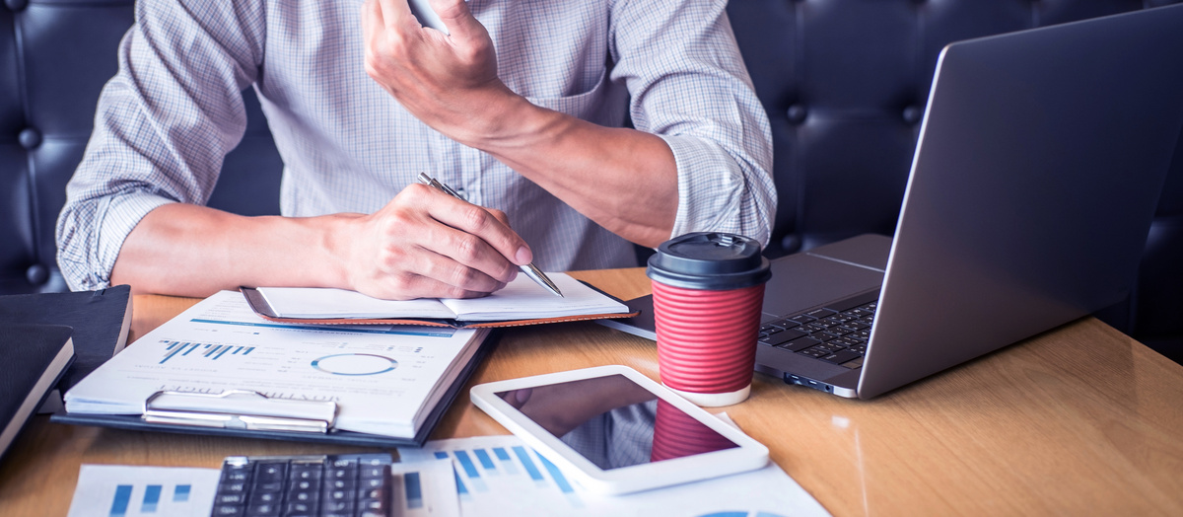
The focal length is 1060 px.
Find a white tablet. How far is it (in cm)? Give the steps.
Pixel: (616, 429)
Endpoints: (469, 394), (765, 463)
Apparent size = √((765 − 469)² + (463 − 394)²) = 304 px
Physical size ≈ 18.5 cm
Distance from the camera = focal length × physical size / apparent size = 1060 × 18.5 / 304 = 64.5 cm
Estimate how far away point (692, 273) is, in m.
0.67
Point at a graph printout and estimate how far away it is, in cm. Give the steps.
Pixel: (285, 366)
Endpoints: (87, 376), (462, 366)
Apparent size = √((462 − 87)² + (376 − 366)²) = 375 px
Physical size ≈ 25.3 cm
Distance from the camera = focal length × physical size / apparent size = 1060 × 25.3 / 375 = 71.5 cm
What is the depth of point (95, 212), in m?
1.06
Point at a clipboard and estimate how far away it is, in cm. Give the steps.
Pixel: (273, 420)
Endpoints: (49, 420), (454, 399)
Apparent size = √((454 − 49)² + (420 − 399)²) = 406 px
Physical size ≈ 24.3 cm
Distance from the camera = focal length × physical size / apparent size = 1060 × 24.3 / 406 = 63.4 cm
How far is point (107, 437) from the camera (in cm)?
65.4
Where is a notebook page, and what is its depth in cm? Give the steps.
Pixel: (345, 304)
Endpoints: (258, 290), (454, 314)
Apparent size = √((454 − 258)² + (314 − 290)²) = 197 px
Physical size ≈ 15.6 cm
Distance from the camera = focal length × physical size / apparent size = 1060 × 15.6 / 197 = 83.9 cm
